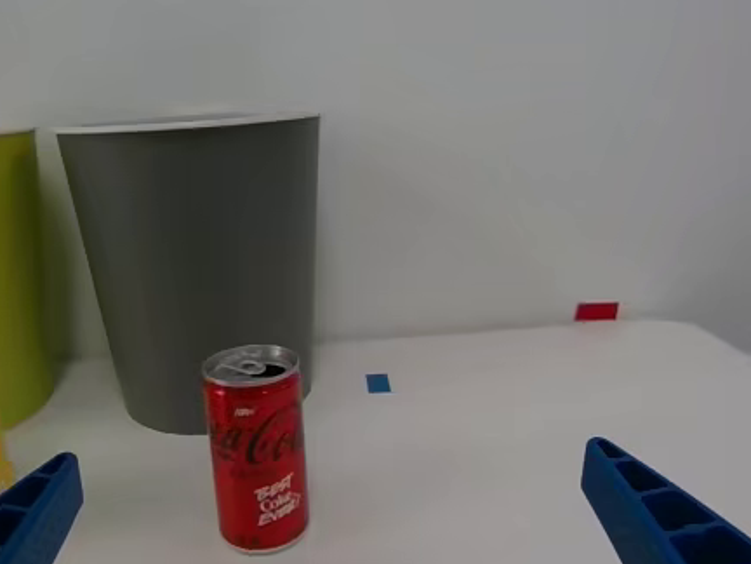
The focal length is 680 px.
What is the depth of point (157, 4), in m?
0.592
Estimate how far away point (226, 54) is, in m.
0.609
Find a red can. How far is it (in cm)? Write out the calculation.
Position in the image: (256, 448)
Edge pixels: (250, 345), (261, 552)
Span in the image = √((261 - 250)² + (552 - 345)²) = 207 px
Real span ≈ 11.4 cm
Depth = focal length · real span / span in the image = 680 · 11.4 / 207 = 37.4 cm
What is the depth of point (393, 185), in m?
0.656
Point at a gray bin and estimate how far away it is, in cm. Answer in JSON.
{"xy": [193, 267], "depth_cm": 47.3}
